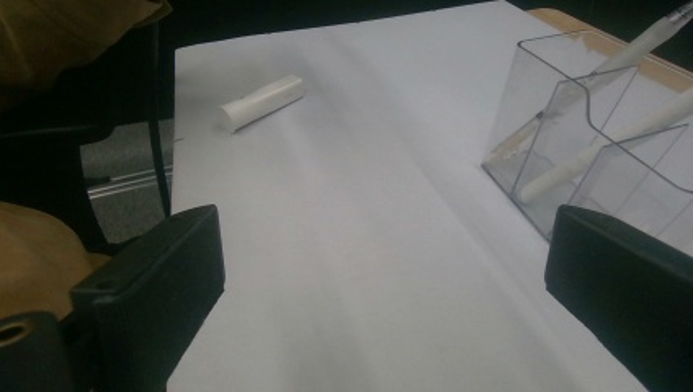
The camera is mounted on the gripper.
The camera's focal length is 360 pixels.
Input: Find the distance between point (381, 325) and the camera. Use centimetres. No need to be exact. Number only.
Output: 20
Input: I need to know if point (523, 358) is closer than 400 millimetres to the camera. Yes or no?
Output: yes
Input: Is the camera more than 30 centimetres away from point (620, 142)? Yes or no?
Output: no
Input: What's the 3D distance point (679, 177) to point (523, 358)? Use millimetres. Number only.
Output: 136
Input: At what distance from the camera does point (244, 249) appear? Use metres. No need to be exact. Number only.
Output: 0.24
